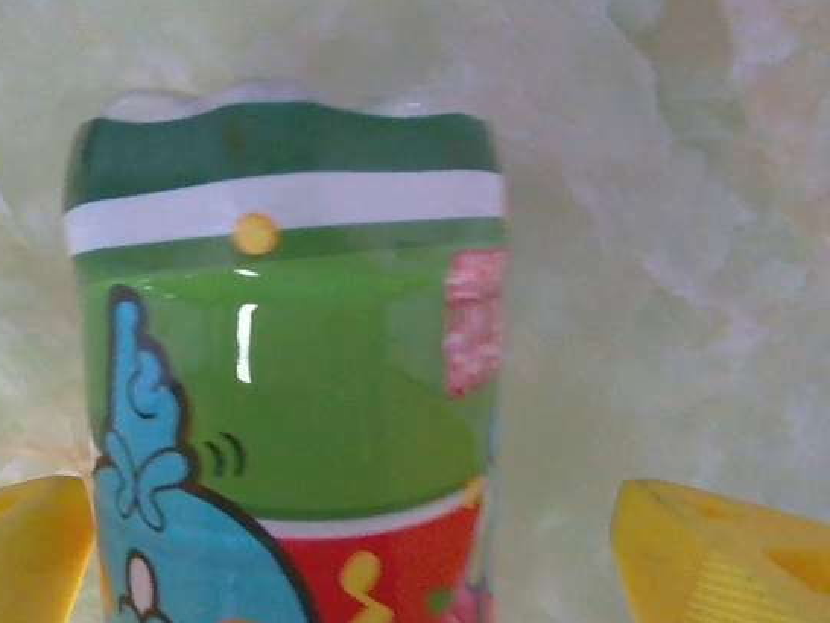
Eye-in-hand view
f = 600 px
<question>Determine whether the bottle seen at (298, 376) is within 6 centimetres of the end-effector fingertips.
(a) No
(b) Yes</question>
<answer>(b) Yes</answer>
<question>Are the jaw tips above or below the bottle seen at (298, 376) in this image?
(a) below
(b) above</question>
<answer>(a) below</answer>
